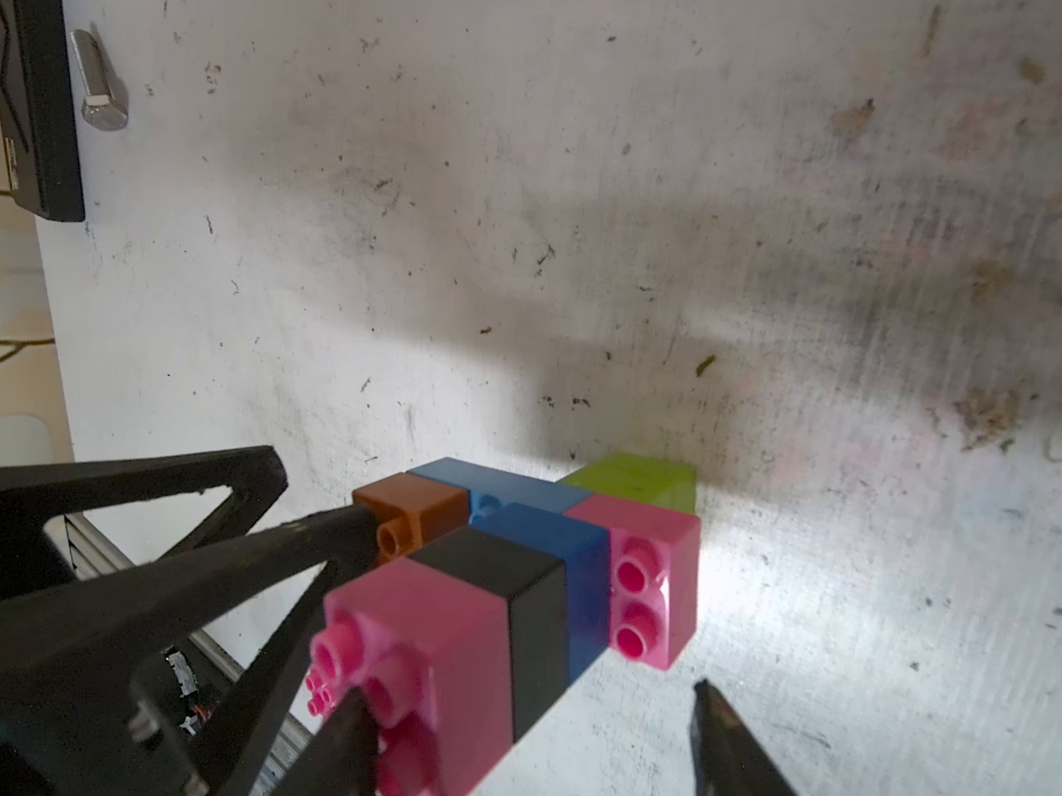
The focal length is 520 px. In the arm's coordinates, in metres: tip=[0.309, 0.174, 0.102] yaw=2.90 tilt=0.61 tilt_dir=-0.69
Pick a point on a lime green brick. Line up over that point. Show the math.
Lime green brick: at (631, 477)
Where the gripper would land: (640, 598)
Offset right in the picture ≈ -0.019 m
Offset up in the picture ≈ 0.017 m
Picture right, in the arm's axes = (cos(yaw), sin(yaw)) = (cos(2.90), sin(2.90)) = (-0.971, 0.239)
Picture up, in the arm's axes = (-sin(yaw), cos(yaw)) = (-0.239, -0.971)
Move = offset right × picture right + offset up × picture up = -0.019 × (-0.971, 0.239) + 0.017 × (-0.239, -0.971) = (0.014, -0.021) m
New position = tip + move = (0.309, 0.174) + (0.014, -0.021) = (0.323, 0.153) m
Length of the move = √(0.014² + (-0.021)²) = 0.025 m
Lined up before moving (within 0.02 m)? 0.025 ≥ 0.02, so no
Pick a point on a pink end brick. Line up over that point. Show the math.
Pink end brick: at (652, 535)
Where the gripper would land: (640, 598)
Offset right in the picture ≈ 0.001 m
Offset up in the picture ≈ 0.016 m
Picture right, in the arm's axes = (cos(yaw), sin(yaw)) = (cos(2.90), sin(2.90)) = (-0.971, 0.239)
Picture up, in the arm's axes = (-sin(yaw), cos(yaw)) = (-0.239, -0.971)
Move = offset right × picture right + offset up × picture up = 0.001 × (-0.971, 0.239) + 0.016 × (-0.239, -0.971) = (-0.005, -0.015) m
New position = tip + move = (0.309, 0.174) + (-0.005, -0.015) = (0.304, 0.159) m
Length of the move = √((-0.005)² + (-0.015)²) = 0.016 m
Lined up before moving (within 0.02 m)? 0.016 < 0.02, so yes
